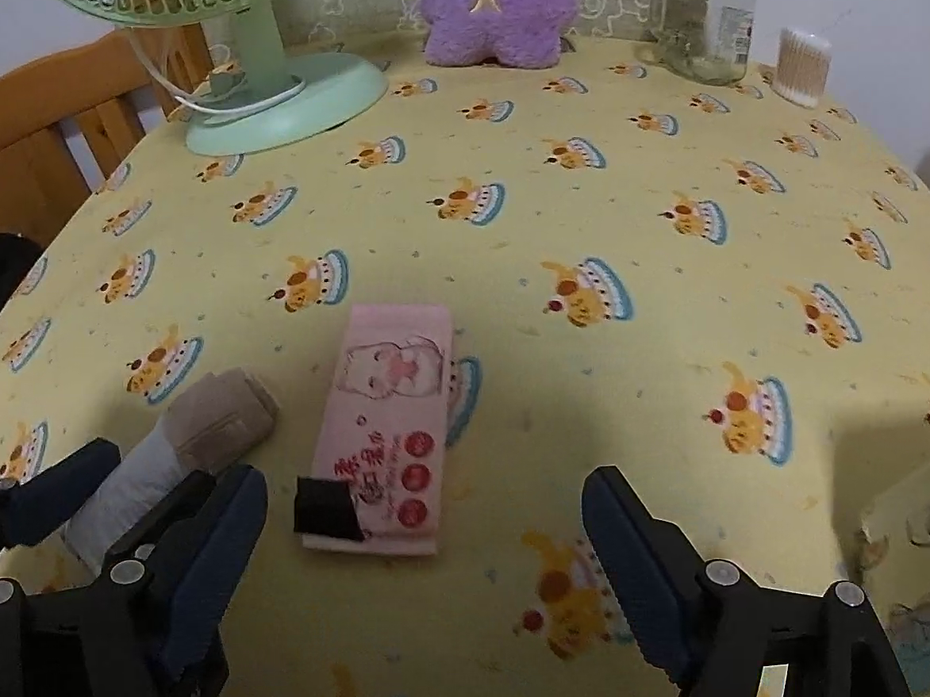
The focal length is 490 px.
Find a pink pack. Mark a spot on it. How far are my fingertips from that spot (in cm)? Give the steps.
Where the fingertips would meet: pixel (427, 479), depth ≈ 12.9 cm
Pink pack: pixel (388, 425), depth ≈ 15.1 cm
Ahead = object depth − fingertip depth = 15.1 − 12.9 = 2.2 cm
Right of the fingertips ≈ -1.2 cm
Down from the fingertips ≈ -1.1 cm
Distance = √(ahead² + right² + down²) = √(2.2² + (-1.2)² + (-1.1)²) = 2.7 cm
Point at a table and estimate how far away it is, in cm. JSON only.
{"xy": [666, 195], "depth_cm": 23.0}
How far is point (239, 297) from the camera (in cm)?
21.4
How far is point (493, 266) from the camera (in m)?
0.206
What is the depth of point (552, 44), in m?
0.352
